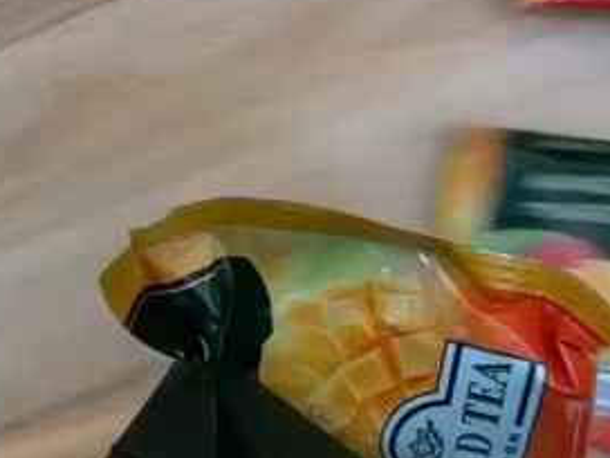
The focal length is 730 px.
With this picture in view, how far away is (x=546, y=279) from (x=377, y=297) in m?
0.020

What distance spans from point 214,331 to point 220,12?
0.096 meters

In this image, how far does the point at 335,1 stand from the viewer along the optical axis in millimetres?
173

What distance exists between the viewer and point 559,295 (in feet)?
0.318

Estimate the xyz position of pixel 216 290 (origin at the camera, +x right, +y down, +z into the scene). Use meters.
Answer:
(-0.012, 0.008, 0.097)

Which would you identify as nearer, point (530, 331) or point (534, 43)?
point (530, 331)

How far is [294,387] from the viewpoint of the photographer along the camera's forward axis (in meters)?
0.097

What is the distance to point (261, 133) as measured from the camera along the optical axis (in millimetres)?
173

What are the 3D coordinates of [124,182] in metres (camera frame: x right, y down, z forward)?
(-0.043, -0.011, 0.169)

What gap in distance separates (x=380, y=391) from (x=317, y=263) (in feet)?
0.060

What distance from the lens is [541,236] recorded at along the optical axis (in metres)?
0.185

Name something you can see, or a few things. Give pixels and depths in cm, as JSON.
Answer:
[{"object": "orange tea sachet", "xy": [418, 387], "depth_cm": 9.7}]

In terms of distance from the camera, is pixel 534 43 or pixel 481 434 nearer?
pixel 481 434

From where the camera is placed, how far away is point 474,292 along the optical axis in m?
0.097

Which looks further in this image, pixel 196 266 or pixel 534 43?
pixel 534 43

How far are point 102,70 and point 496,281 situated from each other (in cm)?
10.7

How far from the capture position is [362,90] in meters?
0.176

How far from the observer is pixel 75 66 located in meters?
0.164
